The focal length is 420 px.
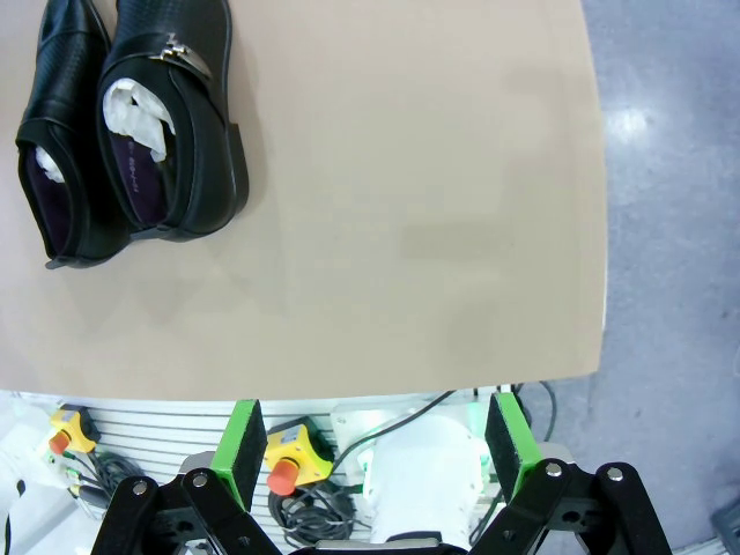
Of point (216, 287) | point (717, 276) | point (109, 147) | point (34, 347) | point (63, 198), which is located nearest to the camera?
point (109, 147)

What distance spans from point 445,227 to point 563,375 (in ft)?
0.574

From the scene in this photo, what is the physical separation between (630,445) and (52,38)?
1.985 metres

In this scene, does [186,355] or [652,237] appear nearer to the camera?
[186,355]

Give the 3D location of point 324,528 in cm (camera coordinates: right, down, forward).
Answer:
(-7.8, 41.0, 62.6)

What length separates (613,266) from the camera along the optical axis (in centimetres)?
117.9

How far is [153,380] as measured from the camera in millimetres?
414

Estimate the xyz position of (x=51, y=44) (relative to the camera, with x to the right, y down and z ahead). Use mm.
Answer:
(-275, -209, 239)

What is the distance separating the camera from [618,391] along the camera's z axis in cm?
132.8

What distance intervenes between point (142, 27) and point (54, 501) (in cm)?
115.3

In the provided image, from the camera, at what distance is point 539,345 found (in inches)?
13.34

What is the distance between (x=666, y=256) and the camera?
3.716 feet

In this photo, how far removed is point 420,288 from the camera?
33.3 centimetres

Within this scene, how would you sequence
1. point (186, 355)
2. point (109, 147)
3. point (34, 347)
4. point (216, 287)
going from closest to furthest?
point (109, 147) < point (216, 287) < point (186, 355) < point (34, 347)

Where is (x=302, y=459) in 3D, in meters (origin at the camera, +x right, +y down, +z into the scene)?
(-0.091, 0.232, 0.525)

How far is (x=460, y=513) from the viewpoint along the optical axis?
0.412 meters

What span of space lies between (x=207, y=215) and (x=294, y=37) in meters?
0.147

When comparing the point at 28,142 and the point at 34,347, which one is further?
the point at 34,347

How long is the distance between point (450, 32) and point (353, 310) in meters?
0.231

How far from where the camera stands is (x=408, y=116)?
0.933 ft

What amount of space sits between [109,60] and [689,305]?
163.3 cm

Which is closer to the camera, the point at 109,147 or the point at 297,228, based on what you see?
the point at 109,147

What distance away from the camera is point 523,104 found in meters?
0.269
